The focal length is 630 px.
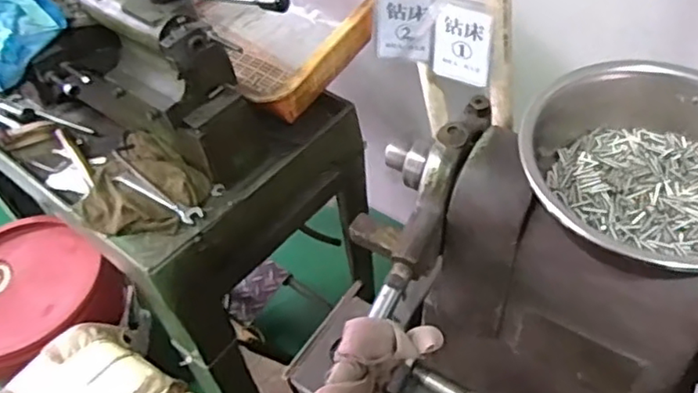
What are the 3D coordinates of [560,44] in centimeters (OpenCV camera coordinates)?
(36.4, -26.1, 102.5)

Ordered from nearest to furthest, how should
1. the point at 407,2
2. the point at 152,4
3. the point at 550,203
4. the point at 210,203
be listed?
the point at 550,203, the point at 407,2, the point at 152,4, the point at 210,203

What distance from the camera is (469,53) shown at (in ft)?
2.09

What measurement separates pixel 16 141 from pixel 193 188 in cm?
35.5

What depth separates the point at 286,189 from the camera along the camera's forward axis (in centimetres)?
91.5

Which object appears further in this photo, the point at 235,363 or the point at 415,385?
the point at 235,363

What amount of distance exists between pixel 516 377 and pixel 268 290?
0.92 metres

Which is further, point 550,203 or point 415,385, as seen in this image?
point 415,385

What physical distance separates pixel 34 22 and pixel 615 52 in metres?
0.81

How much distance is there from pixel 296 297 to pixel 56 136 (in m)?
0.64

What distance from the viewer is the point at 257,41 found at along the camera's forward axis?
1060mm

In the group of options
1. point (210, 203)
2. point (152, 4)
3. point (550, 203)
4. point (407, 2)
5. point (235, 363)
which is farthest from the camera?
point (235, 363)

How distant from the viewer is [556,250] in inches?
18.04

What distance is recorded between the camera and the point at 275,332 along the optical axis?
4.753ft

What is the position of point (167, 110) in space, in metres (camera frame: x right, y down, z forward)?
(-0.218, -0.106, 0.786)

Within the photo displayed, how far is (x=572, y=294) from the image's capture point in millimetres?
466

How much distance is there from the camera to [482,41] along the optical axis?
2.026ft

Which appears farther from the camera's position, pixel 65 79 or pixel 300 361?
pixel 65 79

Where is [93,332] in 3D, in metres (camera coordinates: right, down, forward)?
(-0.291, 0.154, 0.776)

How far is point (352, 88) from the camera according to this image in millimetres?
1297

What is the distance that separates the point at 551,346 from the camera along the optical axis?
0.53 metres

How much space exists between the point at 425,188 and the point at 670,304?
0.20 meters

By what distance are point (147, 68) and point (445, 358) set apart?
521mm
